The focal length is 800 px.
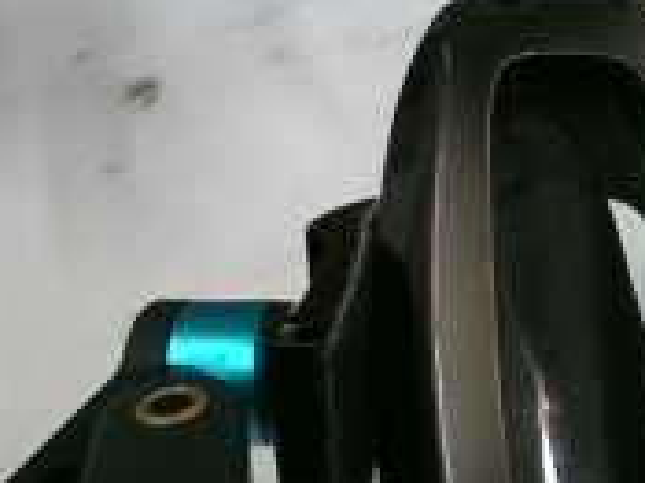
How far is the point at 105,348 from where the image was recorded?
1.088ft

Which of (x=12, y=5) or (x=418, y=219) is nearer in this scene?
(x=418, y=219)

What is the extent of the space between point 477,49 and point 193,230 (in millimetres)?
281

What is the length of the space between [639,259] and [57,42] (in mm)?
444

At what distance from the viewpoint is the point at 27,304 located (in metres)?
0.35

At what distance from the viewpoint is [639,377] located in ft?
0.28

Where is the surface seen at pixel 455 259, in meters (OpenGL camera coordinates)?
(0.014, -0.002, -0.084)

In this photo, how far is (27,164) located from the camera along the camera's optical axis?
1.357 ft

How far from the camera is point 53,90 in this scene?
45.0 cm

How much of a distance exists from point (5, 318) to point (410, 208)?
0.30 metres

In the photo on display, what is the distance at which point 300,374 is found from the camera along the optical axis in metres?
0.07

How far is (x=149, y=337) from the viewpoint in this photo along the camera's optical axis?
0.08 m

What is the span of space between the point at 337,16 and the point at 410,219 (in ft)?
1.27

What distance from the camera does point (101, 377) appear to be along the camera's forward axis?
322mm

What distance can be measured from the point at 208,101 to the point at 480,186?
35.1cm

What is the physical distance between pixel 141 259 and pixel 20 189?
0.08 m

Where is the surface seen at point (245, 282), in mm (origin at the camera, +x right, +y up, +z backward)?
(-29, -17, -340)

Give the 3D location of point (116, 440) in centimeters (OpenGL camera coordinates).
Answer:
(-1.5, -1.5, -6.6)

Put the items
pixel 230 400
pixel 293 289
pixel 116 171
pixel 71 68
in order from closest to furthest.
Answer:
pixel 230 400
pixel 293 289
pixel 116 171
pixel 71 68

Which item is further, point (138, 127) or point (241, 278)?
point (138, 127)

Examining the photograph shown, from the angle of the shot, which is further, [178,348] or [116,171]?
[116,171]

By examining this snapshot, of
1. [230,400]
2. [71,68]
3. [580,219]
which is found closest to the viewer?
[230,400]

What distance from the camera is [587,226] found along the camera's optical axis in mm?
91
